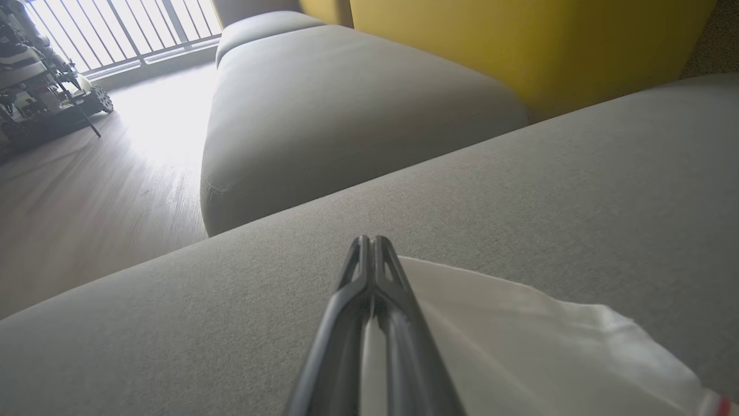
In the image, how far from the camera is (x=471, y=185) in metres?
0.237

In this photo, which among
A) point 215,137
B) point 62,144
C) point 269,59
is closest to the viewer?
point 215,137

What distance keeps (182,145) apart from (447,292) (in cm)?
149.8

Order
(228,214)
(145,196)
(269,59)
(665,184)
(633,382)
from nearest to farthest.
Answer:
(633,382) → (665,184) → (228,214) → (269,59) → (145,196)

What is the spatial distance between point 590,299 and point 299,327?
0.159 metres

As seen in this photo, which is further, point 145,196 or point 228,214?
point 145,196

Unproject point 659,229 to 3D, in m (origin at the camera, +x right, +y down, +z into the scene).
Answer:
(0.181, 0.018, 0.167)

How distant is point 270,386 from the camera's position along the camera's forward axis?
0.141 metres

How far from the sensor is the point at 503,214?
20.2 centimetres

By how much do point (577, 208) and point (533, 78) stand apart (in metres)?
0.394

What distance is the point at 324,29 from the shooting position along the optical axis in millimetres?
965

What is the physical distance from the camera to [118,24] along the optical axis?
2.409 metres

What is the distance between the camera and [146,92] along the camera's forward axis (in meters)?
2.175

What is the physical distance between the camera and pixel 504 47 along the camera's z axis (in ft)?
1.690

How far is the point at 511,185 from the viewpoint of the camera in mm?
226

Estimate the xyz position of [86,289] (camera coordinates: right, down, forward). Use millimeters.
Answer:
(-256, 81, 245)

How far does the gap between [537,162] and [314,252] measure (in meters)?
0.206

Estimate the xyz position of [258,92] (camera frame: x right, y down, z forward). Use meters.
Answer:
(-0.221, -0.220, 0.570)

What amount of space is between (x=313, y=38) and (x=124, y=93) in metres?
2.373

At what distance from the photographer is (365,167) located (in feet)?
1.343

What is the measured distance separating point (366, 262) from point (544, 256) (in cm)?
13.4

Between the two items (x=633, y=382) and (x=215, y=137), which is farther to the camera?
(x=215, y=137)

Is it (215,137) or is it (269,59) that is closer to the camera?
(215,137)
